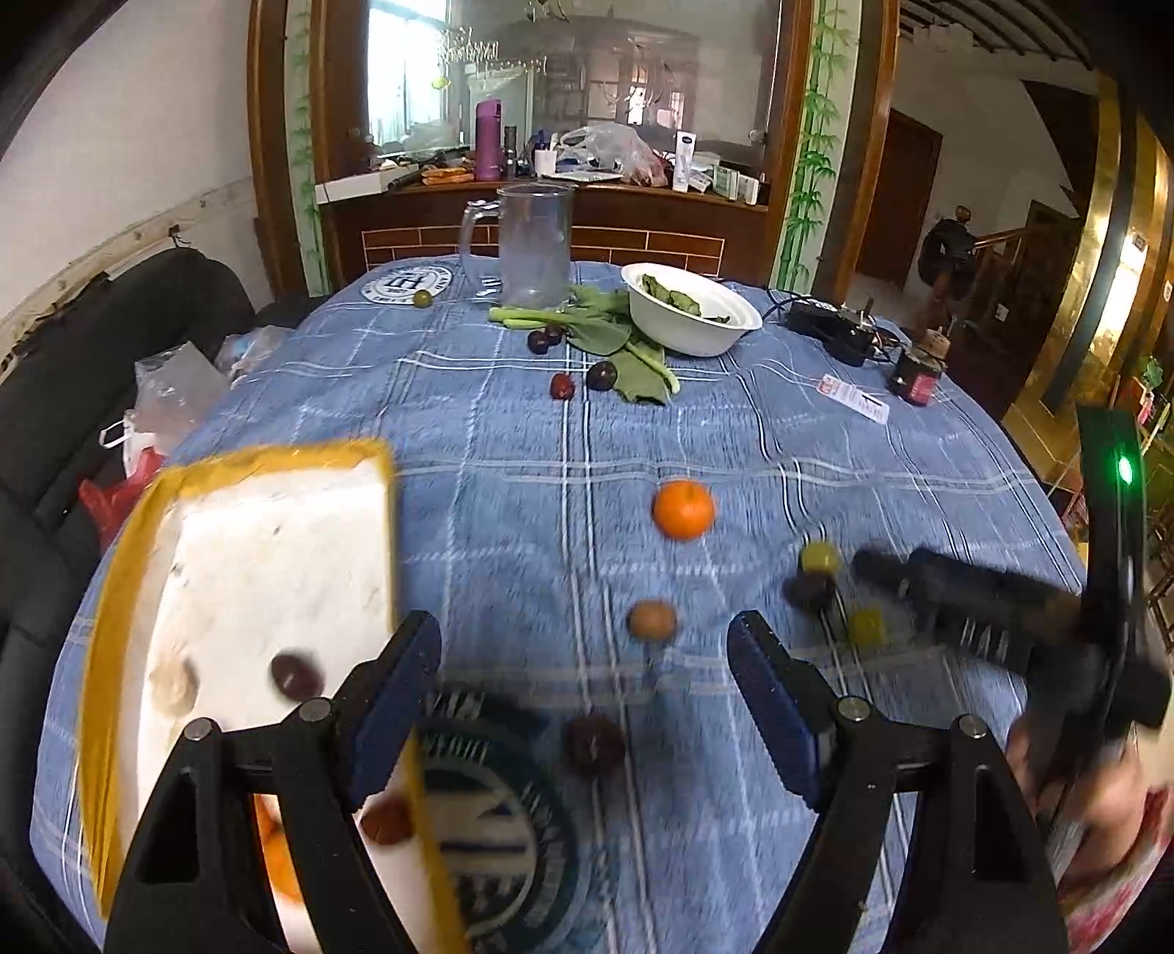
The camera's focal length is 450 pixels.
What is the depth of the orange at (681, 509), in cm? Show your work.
True size ~ 3.7 cm
Edge pixels: (653, 506), (715, 513)
Size in pixels = sqrt((715 - 653)**2 + (513 - 506)**2) = 62 px
Distance from the camera = focal length * true size / size in pixels = 450 * 3.7 / 62 = 26.9 cm
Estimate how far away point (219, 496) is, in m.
0.237
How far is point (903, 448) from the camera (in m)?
0.357
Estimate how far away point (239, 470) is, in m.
0.236
